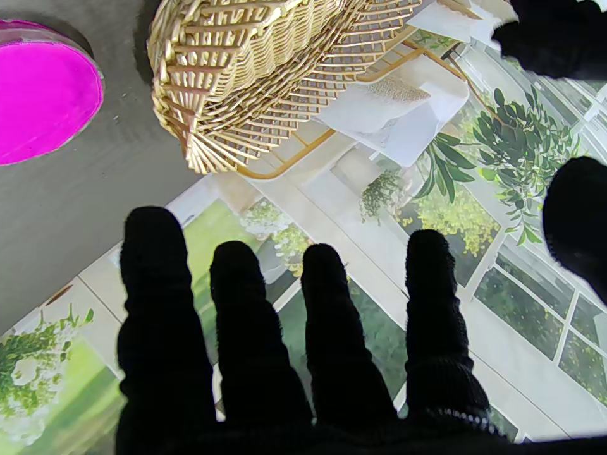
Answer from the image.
Query: what depth is the round wicker basket seen at (249, 69) at
I need it in cm.
Result: ~34.0 cm.
Query: camera to the magenta dish seen at (7, 98) distance pls
I need it in cm.
Result: ~19.4 cm.
Query: How far is the point at (482, 311) located from the round wicker basket seen at (249, 69)? I need it in cm.
Result: ~51.7 cm.
Query: Give me the range from the camera to the point at (32, 83). I need it in cm.
Result: ~19.7 cm.
Query: What's the z-distance of the point at (263, 193) from the camera? I need it in cm.
Result: ~56.0 cm.
Query: Tell me the distance from the camera to the point at (243, 133). I need it in cm.
Result: ~36.2 cm.
Query: Please determine whether the point at (293, 260) is closer to the camera than the point at (140, 202).
Result: No.
Query: Which has the lower depth value, the point at (157, 278) or the point at (482, 311)?
Result: The point at (157, 278).
